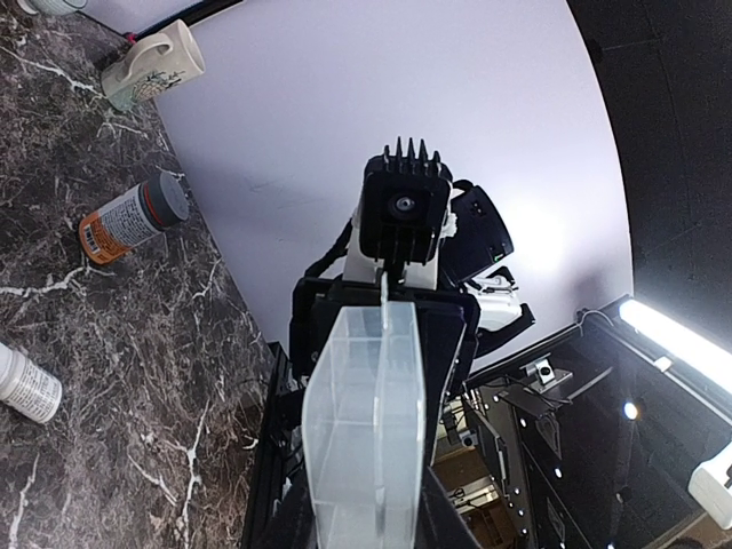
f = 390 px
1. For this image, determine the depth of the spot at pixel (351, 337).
In camera coordinates, the spot at pixel (351, 337) has a depth of 0.093 m.
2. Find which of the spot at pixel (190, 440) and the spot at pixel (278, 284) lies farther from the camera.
Of the spot at pixel (190, 440) and the spot at pixel (278, 284), the more distant from the viewpoint is the spot at pixel (278, 284).
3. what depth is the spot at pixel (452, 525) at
The spot at pixel (452, 525) has a depth from the camera of 0.064 m.
